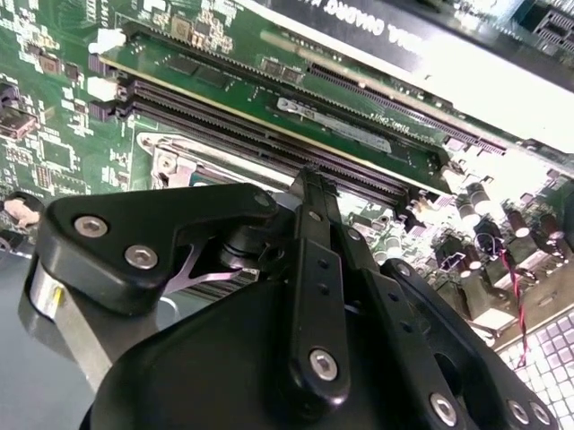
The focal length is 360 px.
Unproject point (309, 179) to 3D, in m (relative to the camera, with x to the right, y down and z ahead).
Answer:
(0.010, -0.014, 0.150)

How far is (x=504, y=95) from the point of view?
71 millimetres

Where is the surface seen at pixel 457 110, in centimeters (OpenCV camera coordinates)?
(3.7, -2.2, 7.6)

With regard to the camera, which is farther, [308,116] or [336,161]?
[336,161]

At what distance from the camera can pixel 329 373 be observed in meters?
0.06

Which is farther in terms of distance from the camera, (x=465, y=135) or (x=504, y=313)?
(x=504, y=313)

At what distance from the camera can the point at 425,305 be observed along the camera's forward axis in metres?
0.10

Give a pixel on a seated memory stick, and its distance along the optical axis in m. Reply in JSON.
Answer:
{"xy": [260, 99], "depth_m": 0.131}

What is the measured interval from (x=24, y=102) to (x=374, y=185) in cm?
17.1

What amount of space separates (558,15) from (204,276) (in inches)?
5.29

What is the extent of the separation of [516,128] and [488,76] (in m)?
0.01

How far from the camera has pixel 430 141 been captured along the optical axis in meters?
0.15

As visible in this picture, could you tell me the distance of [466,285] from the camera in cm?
20.2

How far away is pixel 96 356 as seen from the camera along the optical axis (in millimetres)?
65

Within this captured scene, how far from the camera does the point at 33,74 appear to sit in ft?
0.51

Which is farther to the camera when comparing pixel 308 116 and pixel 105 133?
pixel 105 133

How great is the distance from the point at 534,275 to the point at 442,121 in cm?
10.3

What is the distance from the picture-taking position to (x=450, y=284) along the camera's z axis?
210 mm
